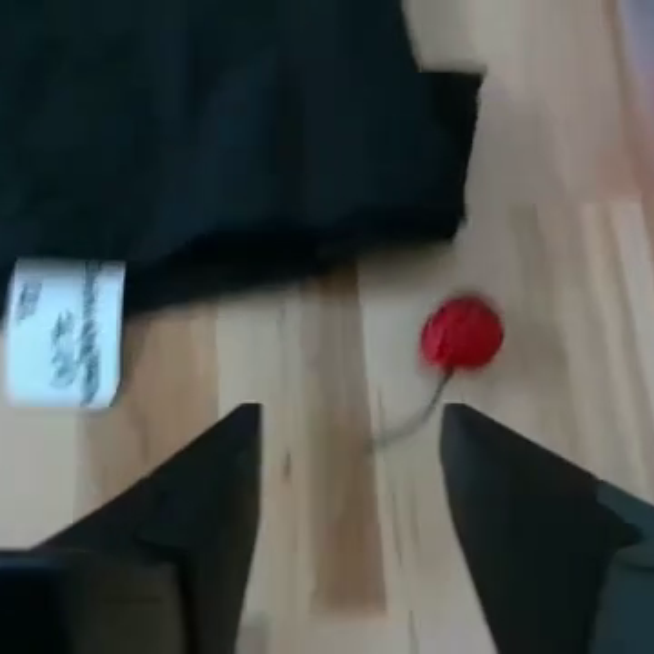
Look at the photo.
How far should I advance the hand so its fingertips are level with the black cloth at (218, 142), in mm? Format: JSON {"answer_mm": 87}
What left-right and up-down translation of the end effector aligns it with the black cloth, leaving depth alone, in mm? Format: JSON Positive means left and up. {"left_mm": 37, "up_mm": 49}
